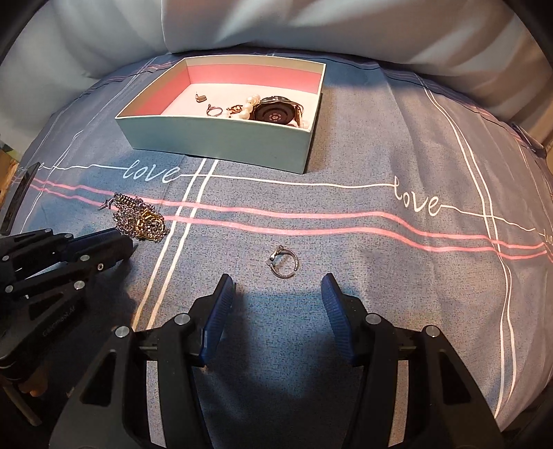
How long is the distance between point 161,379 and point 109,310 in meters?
0.12

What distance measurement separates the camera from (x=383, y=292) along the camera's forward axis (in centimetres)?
11.8

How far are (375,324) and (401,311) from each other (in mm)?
62

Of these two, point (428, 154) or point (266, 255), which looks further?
point (428, 154)

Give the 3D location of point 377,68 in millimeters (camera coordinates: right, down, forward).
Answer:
(179, -273, 269)

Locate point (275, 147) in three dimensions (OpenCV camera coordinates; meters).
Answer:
(-0.001, -0.058, 0.156)

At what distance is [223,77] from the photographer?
239 millimetres

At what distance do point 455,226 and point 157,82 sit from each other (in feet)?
1.18

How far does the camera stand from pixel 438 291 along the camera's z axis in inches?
4.71

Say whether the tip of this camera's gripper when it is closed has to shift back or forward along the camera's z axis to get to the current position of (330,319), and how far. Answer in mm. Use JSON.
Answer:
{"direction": "back", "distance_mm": 32}

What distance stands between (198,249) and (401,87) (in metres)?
0.38

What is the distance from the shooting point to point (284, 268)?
5.24 inches

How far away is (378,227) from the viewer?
0.14 m

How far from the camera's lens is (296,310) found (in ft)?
0.39

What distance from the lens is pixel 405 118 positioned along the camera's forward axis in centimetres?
21.2

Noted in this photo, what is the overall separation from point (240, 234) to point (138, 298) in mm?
90

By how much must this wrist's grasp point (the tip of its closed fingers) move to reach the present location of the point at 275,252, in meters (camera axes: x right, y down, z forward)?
(-0.002, -0.017, 0.011)

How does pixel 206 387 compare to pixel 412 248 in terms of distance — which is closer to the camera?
pixel 206 387

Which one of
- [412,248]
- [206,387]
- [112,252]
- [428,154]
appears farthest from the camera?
[428,154]

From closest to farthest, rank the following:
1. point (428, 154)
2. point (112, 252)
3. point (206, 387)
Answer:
point (206, 387)
point (112, 252)
point (428, 154)

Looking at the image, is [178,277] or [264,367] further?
[178,277]

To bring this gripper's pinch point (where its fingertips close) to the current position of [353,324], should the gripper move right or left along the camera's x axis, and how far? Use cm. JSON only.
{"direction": "right", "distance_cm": 3.0}

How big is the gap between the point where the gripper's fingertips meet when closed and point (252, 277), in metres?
0.02

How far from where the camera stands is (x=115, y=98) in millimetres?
276

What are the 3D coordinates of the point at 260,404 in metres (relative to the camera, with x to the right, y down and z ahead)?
(-0.009, 0.103, 0.088)

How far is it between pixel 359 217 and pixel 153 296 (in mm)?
156

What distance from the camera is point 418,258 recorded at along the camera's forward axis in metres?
0.13
